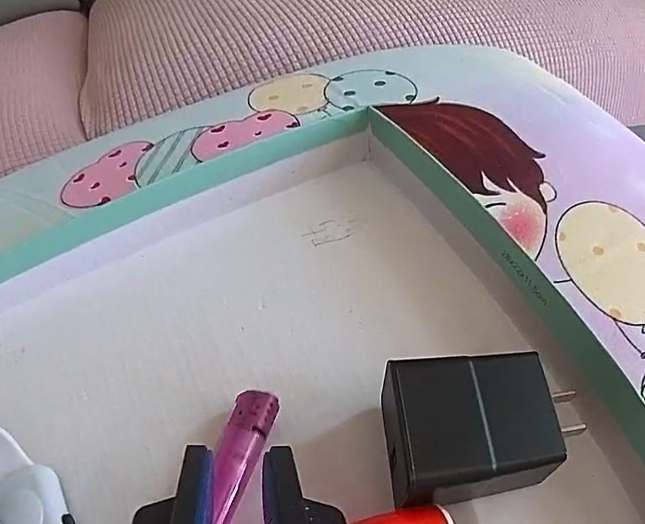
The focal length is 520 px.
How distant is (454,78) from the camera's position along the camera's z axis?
0.322 metres

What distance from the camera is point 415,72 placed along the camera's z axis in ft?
1.081

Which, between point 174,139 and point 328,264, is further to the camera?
point 174,139

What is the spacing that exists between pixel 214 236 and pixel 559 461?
0.565ft

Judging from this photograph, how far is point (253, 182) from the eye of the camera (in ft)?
0.795

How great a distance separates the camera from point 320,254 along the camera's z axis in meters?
0.223

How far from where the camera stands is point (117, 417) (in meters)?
0.178

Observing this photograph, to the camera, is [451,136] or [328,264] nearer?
[328,264]

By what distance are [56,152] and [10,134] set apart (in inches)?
2.21

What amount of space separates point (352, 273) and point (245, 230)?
0.182 feet

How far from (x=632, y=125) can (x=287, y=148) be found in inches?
21.43

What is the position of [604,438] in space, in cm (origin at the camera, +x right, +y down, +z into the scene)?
(10.0, 5.6, 15.3)

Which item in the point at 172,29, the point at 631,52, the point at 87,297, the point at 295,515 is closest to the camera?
the point at 295,515

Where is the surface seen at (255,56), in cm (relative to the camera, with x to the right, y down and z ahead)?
(-5.0, -17.1, 40.5)

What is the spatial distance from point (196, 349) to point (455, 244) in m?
0.116

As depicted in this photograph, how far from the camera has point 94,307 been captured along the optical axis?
214mm

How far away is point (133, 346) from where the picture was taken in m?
0.199

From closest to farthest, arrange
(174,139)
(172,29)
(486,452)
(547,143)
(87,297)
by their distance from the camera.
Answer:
(486,452) < (87,297) < (547,143) < (174,139) < (172,29)

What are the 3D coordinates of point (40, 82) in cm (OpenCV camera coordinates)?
(-28.4, -19.8, 46.3)

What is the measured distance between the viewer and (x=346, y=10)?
433 mm

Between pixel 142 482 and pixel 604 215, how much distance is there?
23.0 cm

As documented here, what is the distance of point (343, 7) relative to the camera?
437 mm

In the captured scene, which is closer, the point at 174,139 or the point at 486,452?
the point at 486,452
